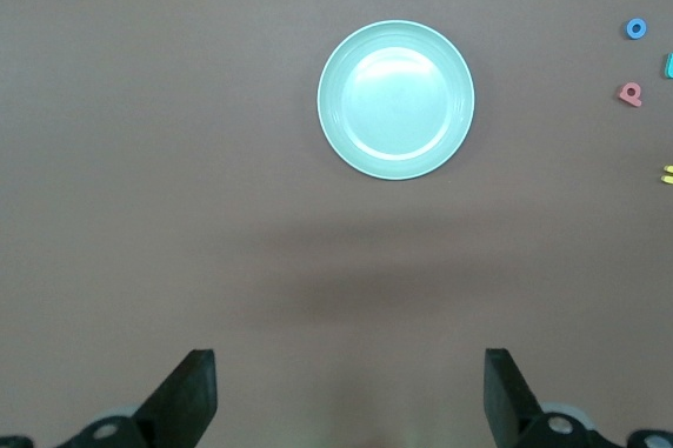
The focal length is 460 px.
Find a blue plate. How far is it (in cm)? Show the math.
Pixel: (395, 84)
Endpoints: (395, 20), (395, 179)
Apparent span = 179 − 20 = 159 px
True span ≈ 19.8 cm
Depth = focal length × true span / apparent span = 460 × 19.8 / 159 = 57.3 cm
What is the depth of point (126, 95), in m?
0.59
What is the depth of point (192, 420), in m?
0.13
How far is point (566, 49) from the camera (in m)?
0.59
